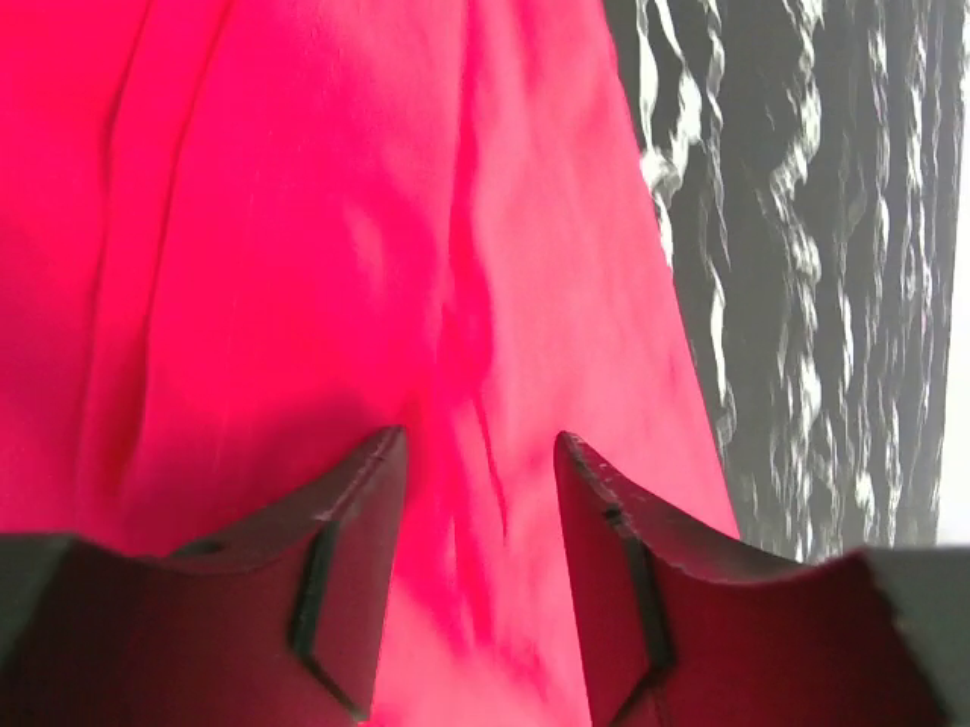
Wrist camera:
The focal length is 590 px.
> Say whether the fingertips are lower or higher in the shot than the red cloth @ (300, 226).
lower
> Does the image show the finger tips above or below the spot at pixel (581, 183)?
below
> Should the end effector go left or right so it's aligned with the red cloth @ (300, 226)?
left
